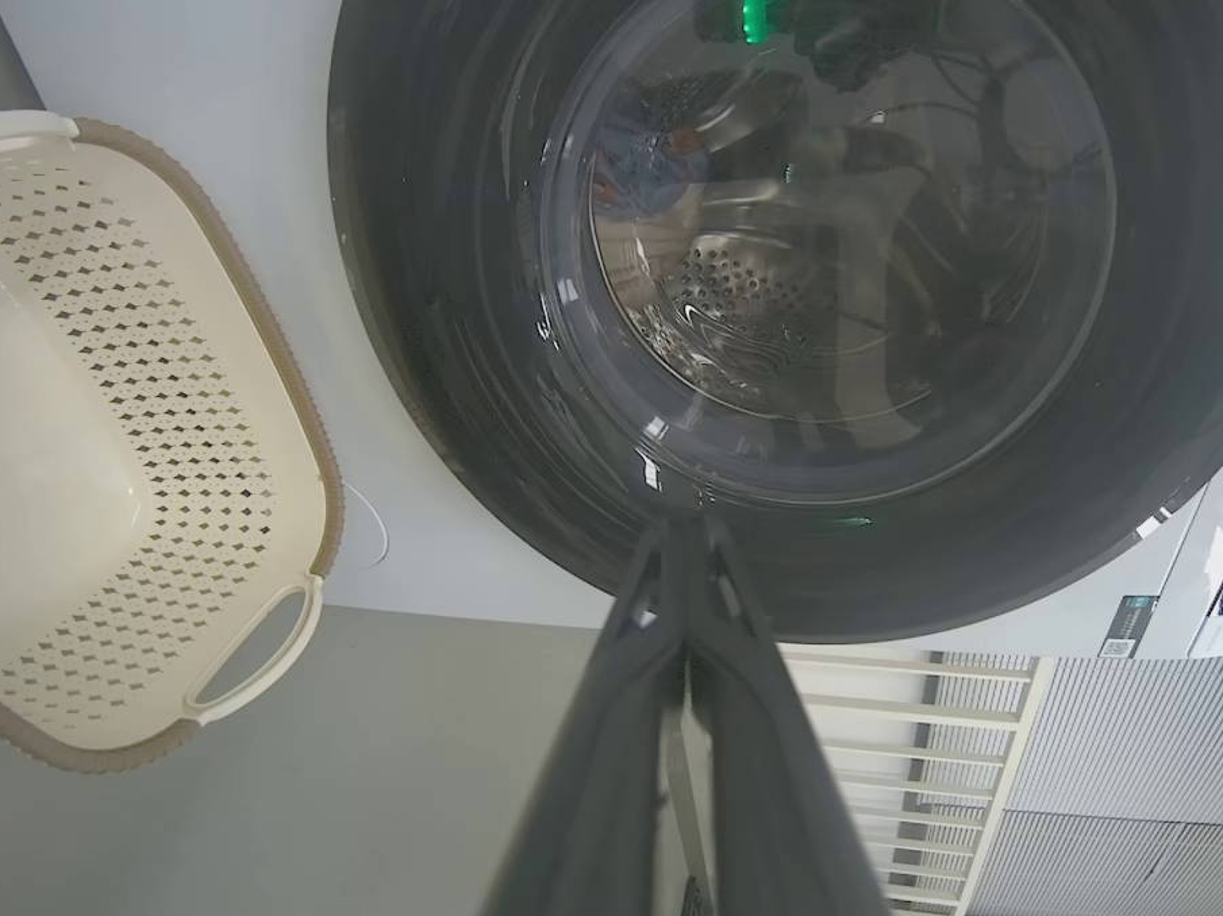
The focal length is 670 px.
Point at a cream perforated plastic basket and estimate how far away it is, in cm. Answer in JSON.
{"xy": [88, 474], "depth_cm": 41.0}
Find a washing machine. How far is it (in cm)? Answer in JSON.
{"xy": [970, 265], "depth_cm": 34.2}
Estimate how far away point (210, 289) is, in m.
0.37
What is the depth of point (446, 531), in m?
0.49
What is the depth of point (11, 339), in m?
0.36
